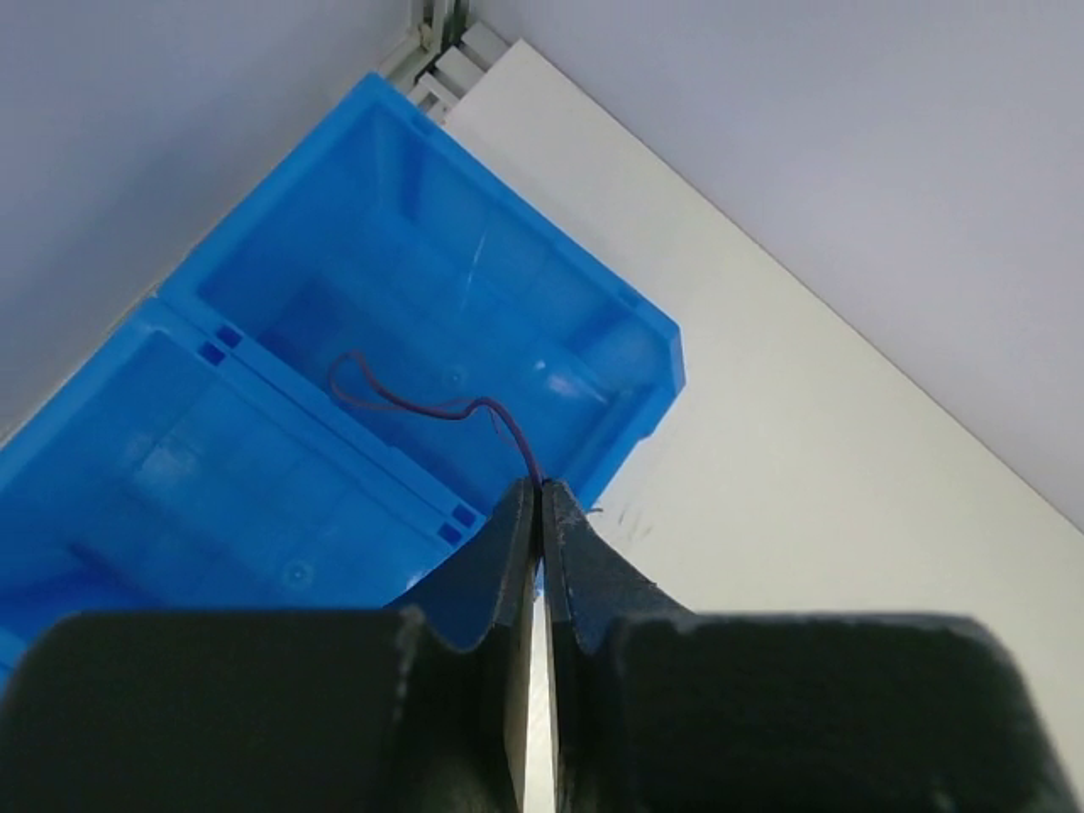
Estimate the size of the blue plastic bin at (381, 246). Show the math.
Real size: about 23.6 cm
Edge pixels: (264, 183), (613, 473)
Size in pixels = sqrt((613 - 264)^2 + (473 - 183)^2) = 454 px
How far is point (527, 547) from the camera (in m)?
0.104
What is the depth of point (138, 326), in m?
0.288
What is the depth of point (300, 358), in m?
0.412
